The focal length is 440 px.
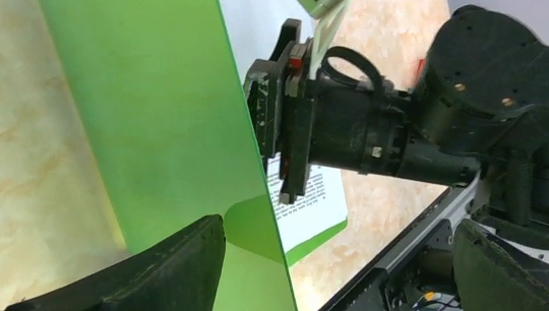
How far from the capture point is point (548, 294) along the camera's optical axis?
0.076 metres

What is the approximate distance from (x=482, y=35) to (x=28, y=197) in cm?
28.7

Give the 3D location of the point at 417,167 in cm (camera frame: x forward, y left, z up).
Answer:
(26.0, -8.8, -0.7)

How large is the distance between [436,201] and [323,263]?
27.6cm

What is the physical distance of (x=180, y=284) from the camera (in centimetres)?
11.3

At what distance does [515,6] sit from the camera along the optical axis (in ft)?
2.251

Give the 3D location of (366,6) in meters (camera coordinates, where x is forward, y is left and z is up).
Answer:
(0.542, -0.115, 0.185)

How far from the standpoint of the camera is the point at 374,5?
21.78 inches

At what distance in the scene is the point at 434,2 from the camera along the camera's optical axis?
0.658 metres

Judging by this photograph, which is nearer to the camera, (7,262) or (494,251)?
(494,251)

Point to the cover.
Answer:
[151, 81]

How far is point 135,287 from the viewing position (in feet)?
0.298

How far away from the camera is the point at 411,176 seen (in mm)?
268

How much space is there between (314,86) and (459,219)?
0.577 meters

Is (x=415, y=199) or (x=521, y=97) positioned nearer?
(x=521, y=97)

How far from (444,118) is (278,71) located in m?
0.087

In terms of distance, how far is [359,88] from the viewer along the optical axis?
0.875ft

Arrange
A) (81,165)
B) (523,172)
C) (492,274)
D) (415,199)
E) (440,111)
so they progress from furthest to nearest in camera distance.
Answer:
(415,199) > (81,165) > (523,172) > (440,111) > (492,274)
